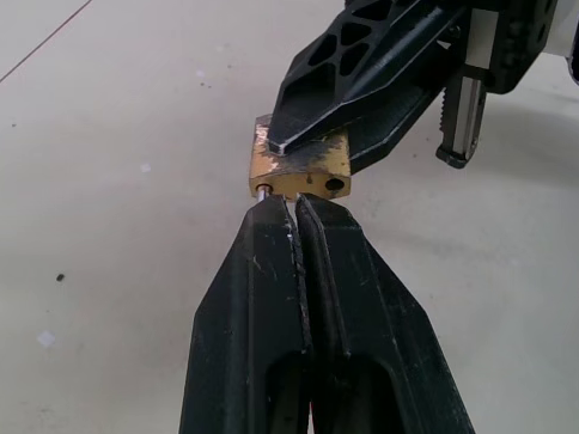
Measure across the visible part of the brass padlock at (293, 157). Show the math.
Real span ≈ 2.4 cm
Endpoints: (252, 156), (349, 159)
Span in pixels = √((349 - 252)² + (159 - 156)²) = 97 px
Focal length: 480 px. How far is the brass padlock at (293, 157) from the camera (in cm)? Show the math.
Depth = focal length × real span / span in pixels = 480 × 2.4 / 97 = 11.9 cm
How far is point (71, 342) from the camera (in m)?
0.163
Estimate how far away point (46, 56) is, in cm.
27.7
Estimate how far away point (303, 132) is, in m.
0.115
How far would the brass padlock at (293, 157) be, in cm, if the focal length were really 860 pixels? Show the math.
Depth = focal length × real span / span in pixels = 860 × 2.4 / 97 = 21.3 cm
